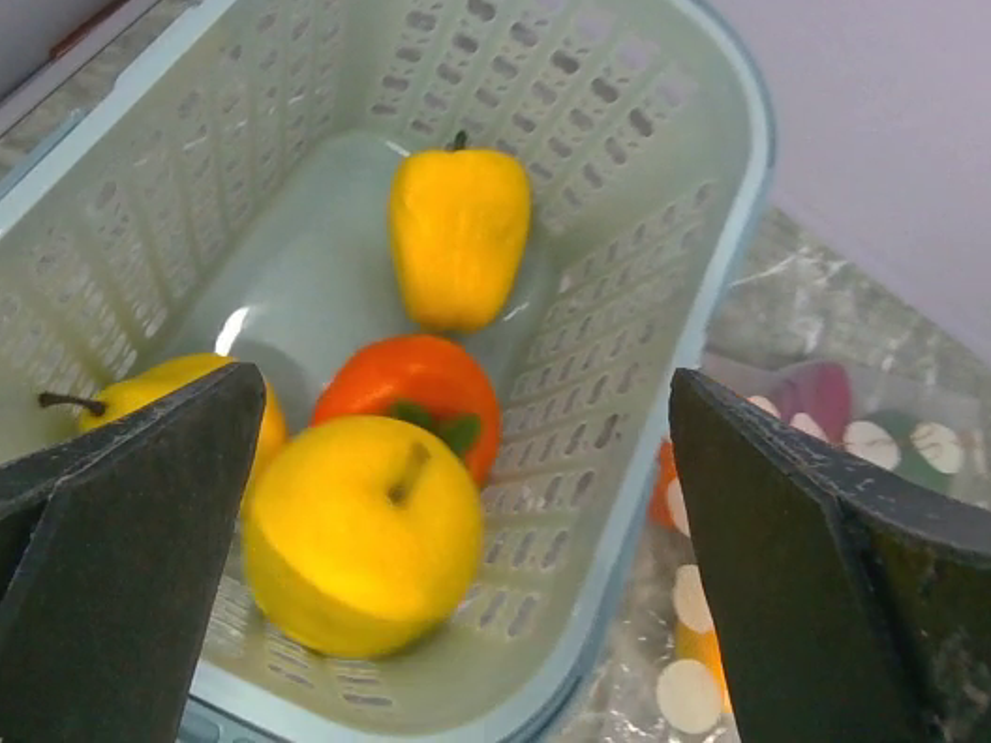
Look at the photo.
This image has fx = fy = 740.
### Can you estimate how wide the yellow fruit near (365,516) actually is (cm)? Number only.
7.9

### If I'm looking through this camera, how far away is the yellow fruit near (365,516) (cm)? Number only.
23.6

